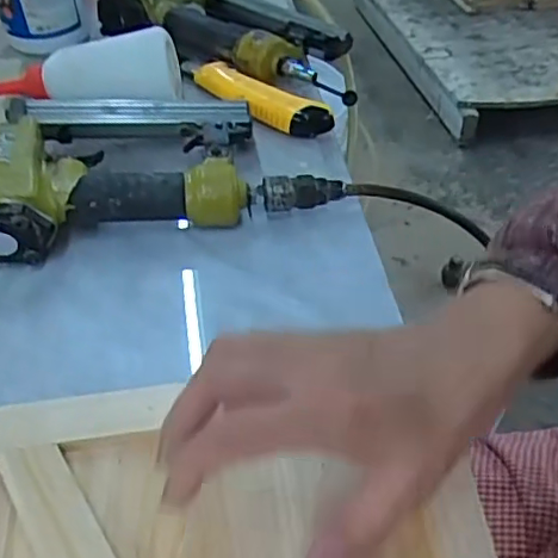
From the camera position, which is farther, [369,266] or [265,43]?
[265,43]

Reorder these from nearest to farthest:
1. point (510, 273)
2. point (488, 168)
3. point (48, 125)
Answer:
point (510, 273) < point (48, 125) < point (488, 168)

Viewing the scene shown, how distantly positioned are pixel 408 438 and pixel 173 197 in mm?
265

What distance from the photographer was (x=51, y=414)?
348 mm

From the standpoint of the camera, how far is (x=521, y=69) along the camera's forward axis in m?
1.766

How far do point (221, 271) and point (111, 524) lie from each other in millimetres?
177

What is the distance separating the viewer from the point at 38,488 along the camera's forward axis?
1.051 feet

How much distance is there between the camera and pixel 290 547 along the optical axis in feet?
0.974

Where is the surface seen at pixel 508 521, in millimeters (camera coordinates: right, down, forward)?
(133, 140, 375)

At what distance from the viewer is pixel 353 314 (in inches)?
16.46

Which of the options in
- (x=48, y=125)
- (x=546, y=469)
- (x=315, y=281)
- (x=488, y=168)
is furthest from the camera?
(x=488, y=168)

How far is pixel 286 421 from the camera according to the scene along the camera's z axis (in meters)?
0.252

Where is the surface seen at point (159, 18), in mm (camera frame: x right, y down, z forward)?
(-107, -233, 620)

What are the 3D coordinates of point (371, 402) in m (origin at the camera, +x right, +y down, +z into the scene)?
(0.035, 0.046, 0.249)

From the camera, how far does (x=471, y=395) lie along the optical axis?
252 mm

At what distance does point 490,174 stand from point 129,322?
1412mm

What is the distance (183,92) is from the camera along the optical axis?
577mm

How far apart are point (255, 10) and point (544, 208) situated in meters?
0.467

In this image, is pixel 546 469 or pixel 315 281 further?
pixel 315 281

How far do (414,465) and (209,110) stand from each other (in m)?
0.348

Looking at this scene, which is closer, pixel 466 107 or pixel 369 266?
pixel 369 266

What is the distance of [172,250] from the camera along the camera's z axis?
464mm

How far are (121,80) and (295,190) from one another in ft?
0.591
